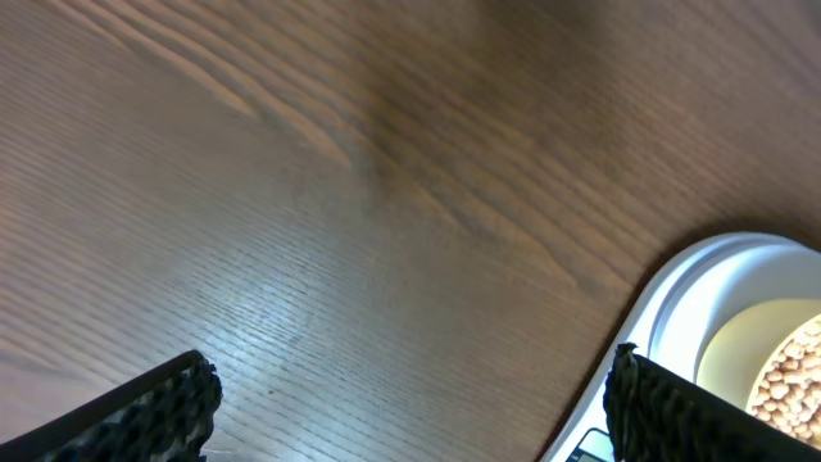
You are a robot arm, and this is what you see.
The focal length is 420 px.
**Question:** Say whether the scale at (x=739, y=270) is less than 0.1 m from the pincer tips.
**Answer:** no

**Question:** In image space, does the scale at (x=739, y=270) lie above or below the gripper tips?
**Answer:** above

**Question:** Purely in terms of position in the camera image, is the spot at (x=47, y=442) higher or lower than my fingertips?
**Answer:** lower

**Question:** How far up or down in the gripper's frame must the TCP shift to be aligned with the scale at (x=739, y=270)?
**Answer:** down by 0.053 m

